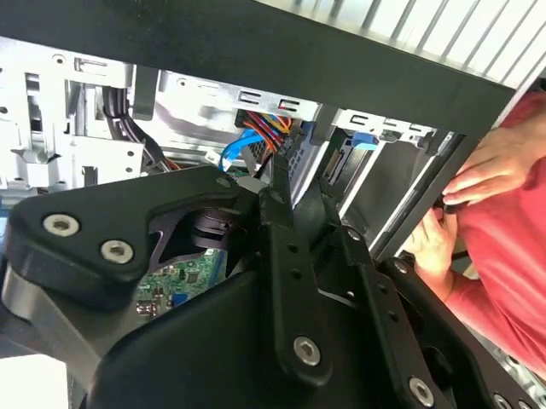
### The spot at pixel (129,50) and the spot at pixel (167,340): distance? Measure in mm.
Approximately 116 mm.

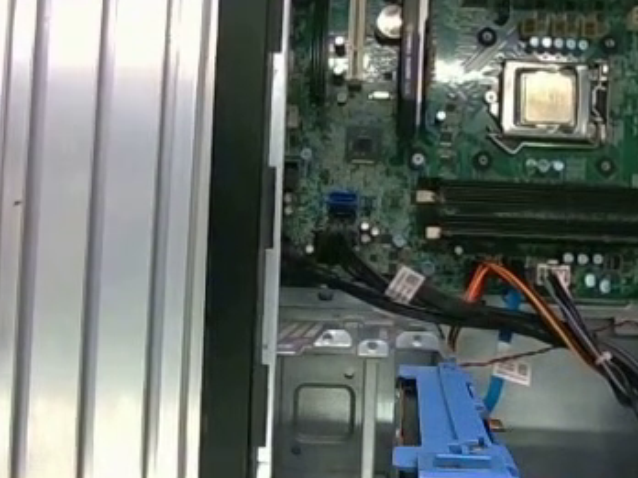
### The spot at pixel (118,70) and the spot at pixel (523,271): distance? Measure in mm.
Approximately 278 mm.

